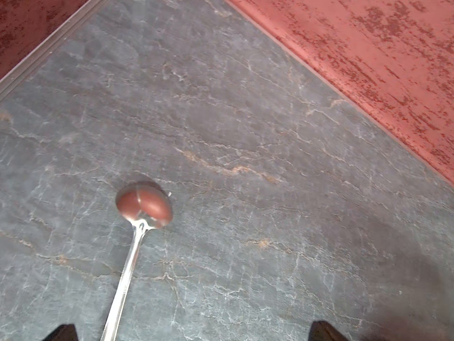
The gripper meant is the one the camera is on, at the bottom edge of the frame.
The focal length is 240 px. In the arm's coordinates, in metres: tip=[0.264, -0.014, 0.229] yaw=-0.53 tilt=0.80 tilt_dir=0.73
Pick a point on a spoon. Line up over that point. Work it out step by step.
Spoon: at (144, 206)
Where the gripper would land: (139, 292)
Gap right in the picture ≈ -0.004 m
Gap up in the picture ≈ 0.092 m
Picture right, in the arm's axes = (cos(yaw), sin(yaw)) = (cos(-0.53), sin(-0.53)) = (0.863, -0.506)
Picture up, in the arm's axes = (-sin(yaw), cos(yaw)) = (0.506, 0.863)
Move = gap right · picture right + gap up · picture up = -0.004 · (0.863, -0.506) + 0.092 · (0.506, 0.863) = (0.043, 0.081) m
Goal = tip + move = (0.264, -0.014) + (0.043, 0.081) = (0.307, 0.067) m
Length of the move = √(0.043² + 0.081²) = 0.092 m
Lined up before the move (within 0.02 m)? 0.092 ≥ 0.02, so no
